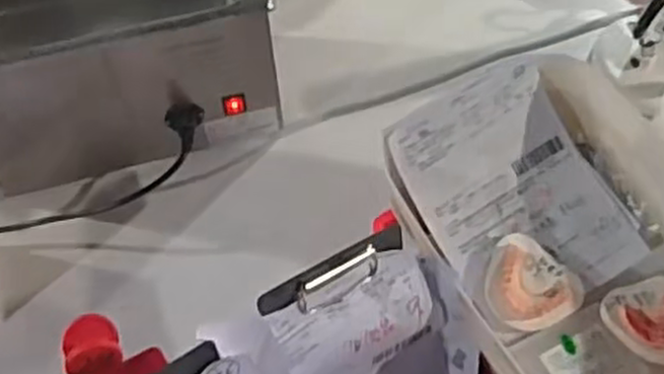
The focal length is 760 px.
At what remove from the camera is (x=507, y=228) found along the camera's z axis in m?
0.666

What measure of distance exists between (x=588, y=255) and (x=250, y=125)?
0.401 meters

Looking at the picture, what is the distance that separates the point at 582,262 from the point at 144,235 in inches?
18.18

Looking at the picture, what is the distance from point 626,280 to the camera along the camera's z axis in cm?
66.1

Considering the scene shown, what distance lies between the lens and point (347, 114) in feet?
3.086

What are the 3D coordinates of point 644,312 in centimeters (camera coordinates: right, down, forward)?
(25.6, 10.2, 62.4)

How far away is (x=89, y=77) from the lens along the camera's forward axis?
0.879m

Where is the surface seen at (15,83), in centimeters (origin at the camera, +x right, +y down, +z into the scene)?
(-34.4, -11.4, 84.0)

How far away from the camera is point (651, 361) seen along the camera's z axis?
23.96 inches

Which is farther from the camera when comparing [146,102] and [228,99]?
[146,102]

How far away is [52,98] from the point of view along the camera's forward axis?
872 mm

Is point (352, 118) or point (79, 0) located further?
point (352, 118)

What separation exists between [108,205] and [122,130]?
10.8 cm

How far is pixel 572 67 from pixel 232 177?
0.408 m

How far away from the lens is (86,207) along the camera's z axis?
2.841 ft

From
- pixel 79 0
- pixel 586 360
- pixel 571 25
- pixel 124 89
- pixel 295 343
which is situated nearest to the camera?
pixel 295 343

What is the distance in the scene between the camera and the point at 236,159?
2.962 ft

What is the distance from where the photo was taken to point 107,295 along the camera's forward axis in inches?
32.12

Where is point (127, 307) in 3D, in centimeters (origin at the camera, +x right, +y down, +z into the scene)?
(-21.1, 12.3, 80.8)

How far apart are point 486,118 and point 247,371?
0.320 meters

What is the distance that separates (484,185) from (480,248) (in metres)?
0.055

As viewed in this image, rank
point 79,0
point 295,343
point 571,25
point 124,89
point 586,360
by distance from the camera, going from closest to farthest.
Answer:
point 295,343 → point 586,360 → point 79,0 → point 124,89 → point 571,25

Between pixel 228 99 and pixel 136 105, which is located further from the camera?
pixel 136 105
